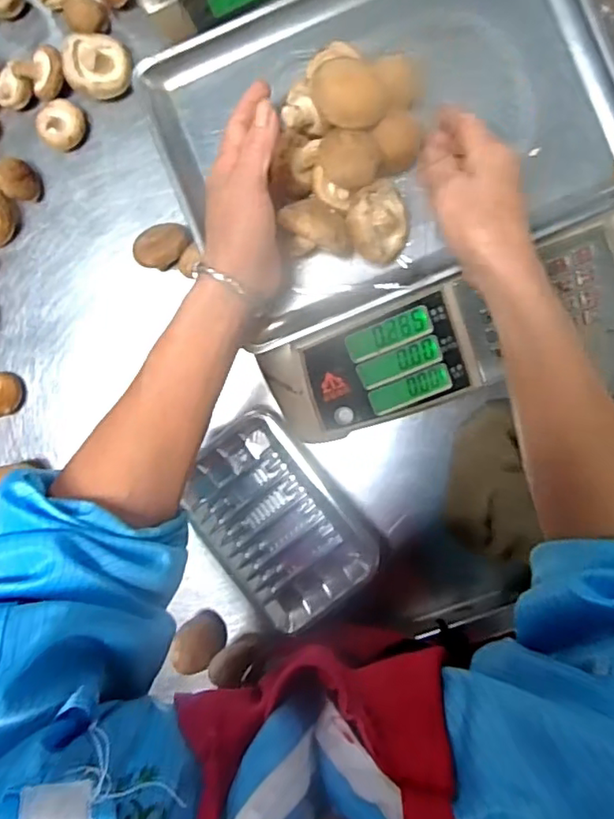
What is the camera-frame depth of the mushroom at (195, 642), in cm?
56.5
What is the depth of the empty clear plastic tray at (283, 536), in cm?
55.8
